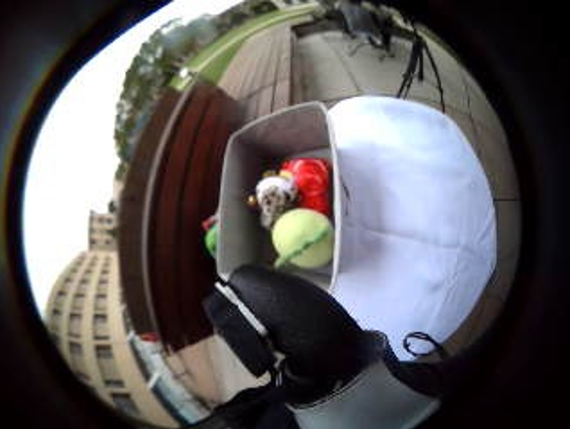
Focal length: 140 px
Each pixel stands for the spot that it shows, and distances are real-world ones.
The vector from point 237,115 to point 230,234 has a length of 1.177 m.
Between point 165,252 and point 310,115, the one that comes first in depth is point 310,115.
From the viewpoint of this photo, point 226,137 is 0.980 m away.
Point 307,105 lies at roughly 0.216 m from the camera.
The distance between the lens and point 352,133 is 0.342 m.
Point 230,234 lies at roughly 0.315 m from the camera.
